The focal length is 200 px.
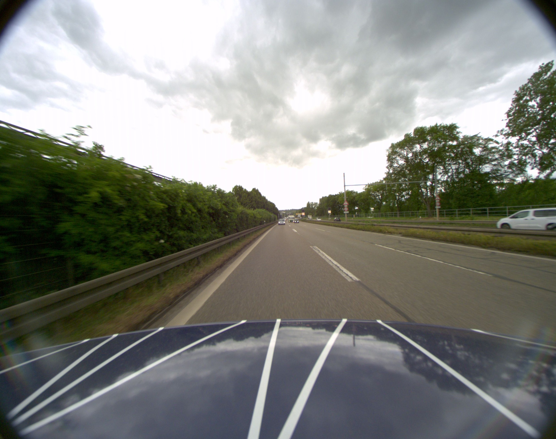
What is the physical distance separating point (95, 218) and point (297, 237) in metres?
13.3

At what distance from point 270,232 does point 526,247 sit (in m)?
18.6

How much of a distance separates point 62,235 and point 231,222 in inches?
319

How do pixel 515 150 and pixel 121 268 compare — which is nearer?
pixel 121 268

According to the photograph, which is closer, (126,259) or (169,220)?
(126,259)

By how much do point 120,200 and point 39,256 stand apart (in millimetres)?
1515

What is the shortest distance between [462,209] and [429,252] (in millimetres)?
34821

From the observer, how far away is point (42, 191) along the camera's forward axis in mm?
2811

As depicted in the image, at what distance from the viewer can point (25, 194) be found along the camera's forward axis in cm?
256

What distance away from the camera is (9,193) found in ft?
7.64

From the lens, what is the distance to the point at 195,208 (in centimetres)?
740

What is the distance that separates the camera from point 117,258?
4022 millimetres

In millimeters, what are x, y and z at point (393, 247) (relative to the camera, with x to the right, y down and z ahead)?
(5694, 1258, 9716)

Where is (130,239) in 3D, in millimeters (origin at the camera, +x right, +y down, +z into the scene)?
(-3269, 393, 4288)

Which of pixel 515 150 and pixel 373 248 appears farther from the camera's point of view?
pixel 515 150

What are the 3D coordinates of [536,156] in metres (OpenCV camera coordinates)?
(30.16, -7.63, 22.88)

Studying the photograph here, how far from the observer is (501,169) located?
90.0 ft

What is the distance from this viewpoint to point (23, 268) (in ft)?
8.77

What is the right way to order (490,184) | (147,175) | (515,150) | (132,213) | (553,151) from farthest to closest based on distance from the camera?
1. (490,184)
2. (515,150)
3. (553,151)
4. (147,175)
5. (132,213)

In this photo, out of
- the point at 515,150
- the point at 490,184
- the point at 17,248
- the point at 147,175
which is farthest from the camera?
the point at 490,184

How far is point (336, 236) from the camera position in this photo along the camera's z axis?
1540 cm

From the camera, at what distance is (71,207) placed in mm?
3070

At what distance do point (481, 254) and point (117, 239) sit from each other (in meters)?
11.8
